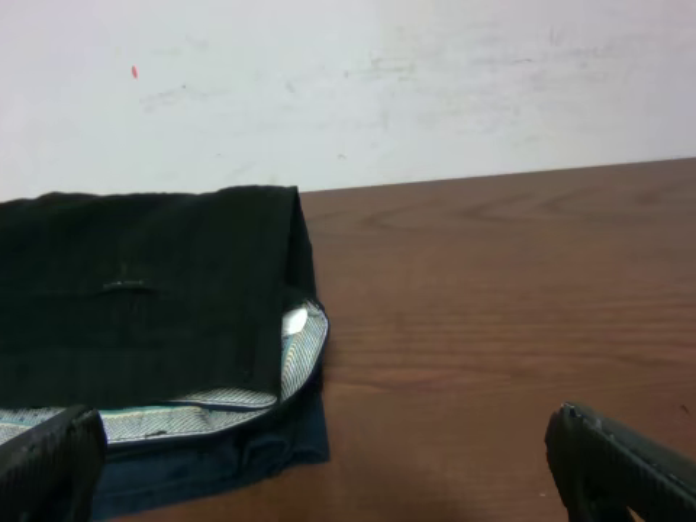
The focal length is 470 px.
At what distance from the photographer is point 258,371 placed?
0.255 m

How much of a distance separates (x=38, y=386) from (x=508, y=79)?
541 millimetres

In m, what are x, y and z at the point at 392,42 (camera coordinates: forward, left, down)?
(0.518, -0.048, -0.239)

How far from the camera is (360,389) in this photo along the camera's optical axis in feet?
1.045

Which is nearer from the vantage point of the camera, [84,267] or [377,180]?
[84,267]

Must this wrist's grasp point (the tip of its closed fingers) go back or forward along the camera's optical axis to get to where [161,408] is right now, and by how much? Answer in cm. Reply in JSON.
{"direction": "forward", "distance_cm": 14.2}

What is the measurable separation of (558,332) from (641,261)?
5.49 inches

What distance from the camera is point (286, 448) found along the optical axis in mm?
263

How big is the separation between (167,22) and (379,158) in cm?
27.9

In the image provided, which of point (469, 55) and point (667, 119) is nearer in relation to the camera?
point (469, 55)

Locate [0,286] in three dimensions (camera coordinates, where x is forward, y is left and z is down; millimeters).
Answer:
(306, 235, 17)

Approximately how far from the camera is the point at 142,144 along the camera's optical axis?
54.8 cm

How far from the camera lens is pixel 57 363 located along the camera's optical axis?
254 mm

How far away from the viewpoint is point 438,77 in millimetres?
542

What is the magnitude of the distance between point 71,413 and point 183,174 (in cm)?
52.9

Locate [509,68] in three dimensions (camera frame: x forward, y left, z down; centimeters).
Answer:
(54.4, -18.4, -21.9)

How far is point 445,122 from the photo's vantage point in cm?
56.9

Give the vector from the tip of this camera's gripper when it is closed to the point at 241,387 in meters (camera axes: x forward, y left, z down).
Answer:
(0.152, 0.052, 0.033)

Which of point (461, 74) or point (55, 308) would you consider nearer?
point (55, 308)

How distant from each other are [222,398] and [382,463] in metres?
0.100

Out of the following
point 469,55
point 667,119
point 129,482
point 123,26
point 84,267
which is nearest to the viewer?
point 129,482

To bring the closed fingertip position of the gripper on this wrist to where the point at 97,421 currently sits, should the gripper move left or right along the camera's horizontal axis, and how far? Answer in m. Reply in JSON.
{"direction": "left", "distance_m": 0.045}

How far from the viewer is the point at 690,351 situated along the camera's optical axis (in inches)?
13.13

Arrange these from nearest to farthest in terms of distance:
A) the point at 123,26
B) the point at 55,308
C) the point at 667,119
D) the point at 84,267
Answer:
the point at 55,308, the point at 84,267, the point at 123,26, the point at 667,119

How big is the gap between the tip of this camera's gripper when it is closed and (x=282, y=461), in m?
0.189

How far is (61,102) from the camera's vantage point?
514 millimetres

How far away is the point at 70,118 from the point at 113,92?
0.062 m
